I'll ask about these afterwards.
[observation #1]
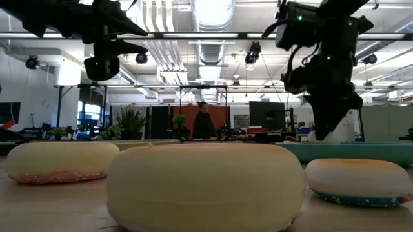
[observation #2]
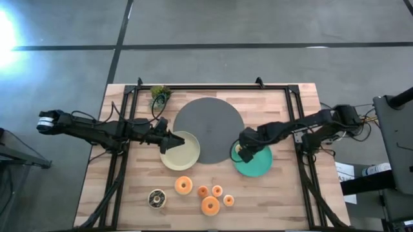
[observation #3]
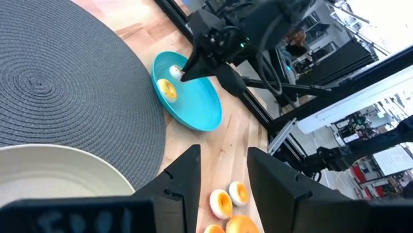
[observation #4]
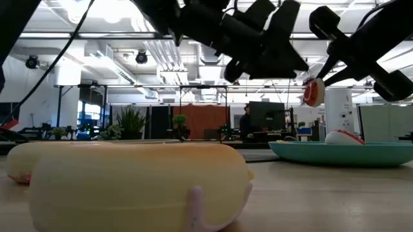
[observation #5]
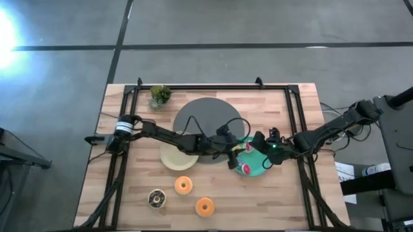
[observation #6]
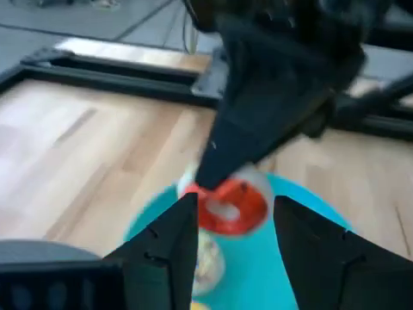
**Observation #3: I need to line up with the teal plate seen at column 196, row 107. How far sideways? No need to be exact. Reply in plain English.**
Roughly 0.04 m left for the teal plate seen at column 196, row 107.

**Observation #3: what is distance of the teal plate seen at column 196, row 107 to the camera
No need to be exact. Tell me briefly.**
Estimated at 0.48 m.

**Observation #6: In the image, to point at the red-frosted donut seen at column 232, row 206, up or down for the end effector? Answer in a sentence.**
The answer is down.

